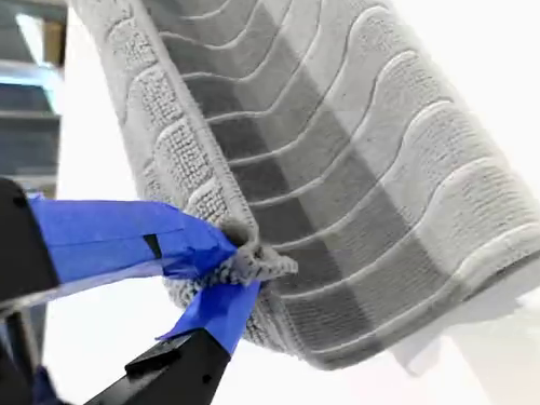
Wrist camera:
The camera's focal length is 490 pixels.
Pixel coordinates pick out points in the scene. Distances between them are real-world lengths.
Based on this photo, what's the distance between the point at (490, 347) and the point at (431, 52)? 4.0 in
Tell me the distance from the viewpoint to the point at (431, 52). 6.7 in
Estimate the distance between the camera and the point at (466, 324). 6.4 in
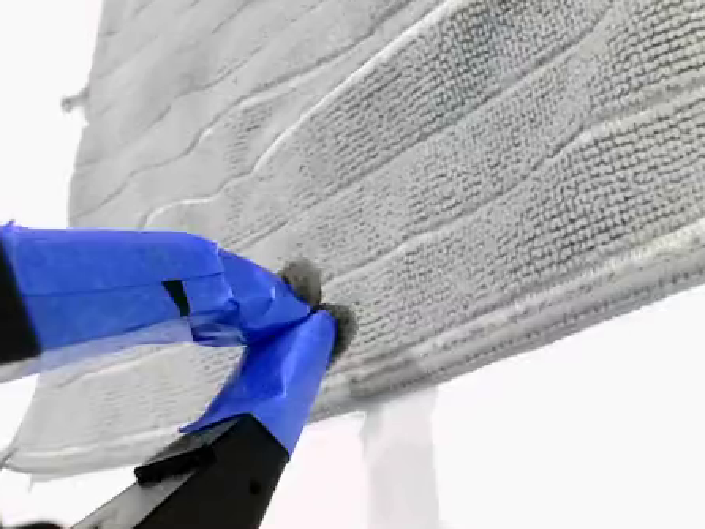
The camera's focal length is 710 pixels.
Based on this photo, what's the distance between the point at (675, 163) and the point at (697, 142)? 0.2 in
Tell me the distance from the viewpoint to the point at (672, 37). 4.8 in
Estimate the distance between the camera and the point at (683, 73). 4.7 in
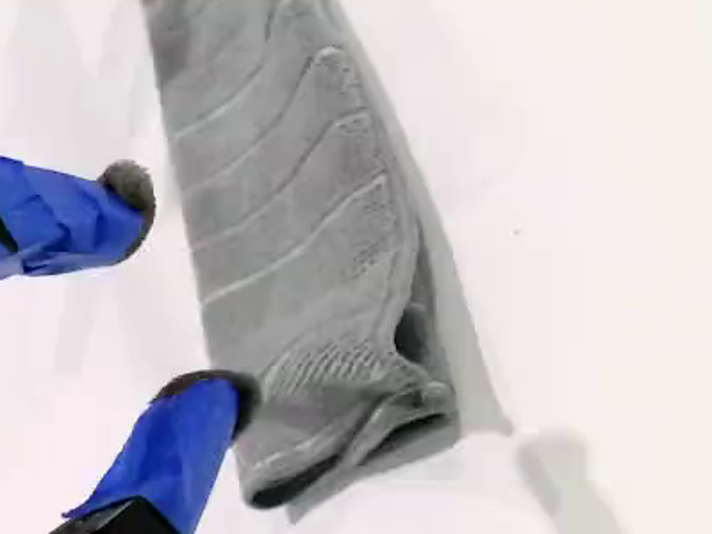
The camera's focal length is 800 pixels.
Based on this photo, what's the distance between the point at (562, 375) and the point at (338, 268)? 2.8 in
Tell me the distance from the viewpoint to the point at (579, 49). 8.4 in
Estimate the distance between the camera and the point at (559, 440). 7.9 in
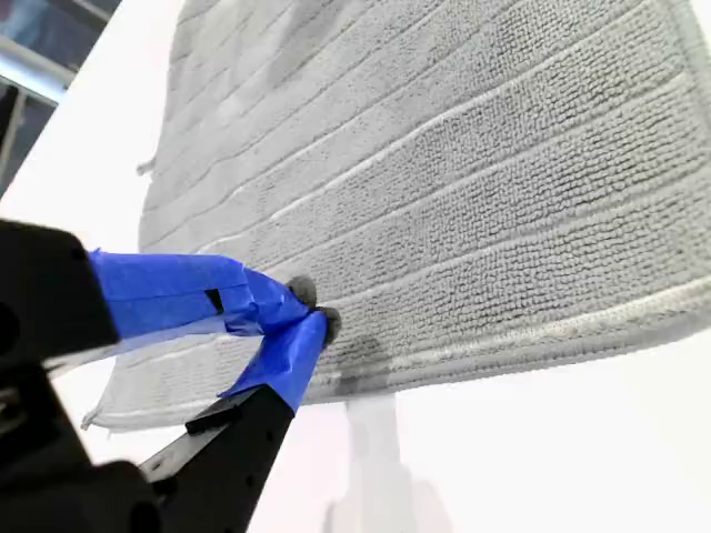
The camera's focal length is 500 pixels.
Based on this photo, what's the distance between the point at (434, 69) and the point at (552, 197)? 2.6 in
Tell me the distance from the viewpoint to the point at (489, 274). 5.1 in
Estimate the distance between the camera and the point at (434, 69). 6.5 in
